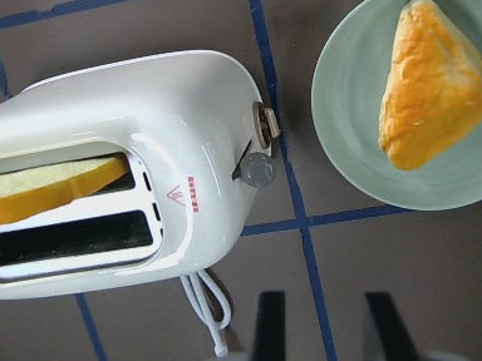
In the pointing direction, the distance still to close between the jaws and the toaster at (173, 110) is 208 mm.
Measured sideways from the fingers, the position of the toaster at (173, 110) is 80 mm left.
